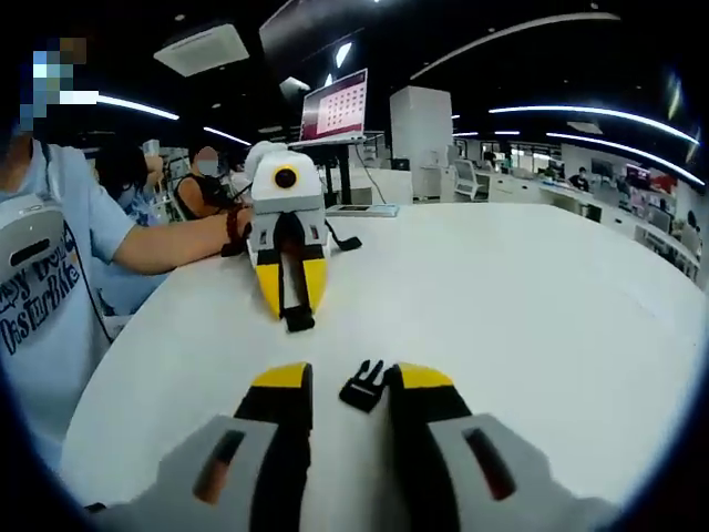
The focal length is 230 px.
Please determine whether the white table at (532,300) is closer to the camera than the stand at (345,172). Yes
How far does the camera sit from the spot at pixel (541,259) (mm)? 244 millimetres.
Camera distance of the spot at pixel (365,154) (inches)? It's 188.8 inches away.
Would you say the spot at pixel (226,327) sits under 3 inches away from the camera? No
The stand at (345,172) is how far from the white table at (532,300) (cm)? About 76.2 centimetres.
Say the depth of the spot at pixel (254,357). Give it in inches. The depth is 5.5 inches.
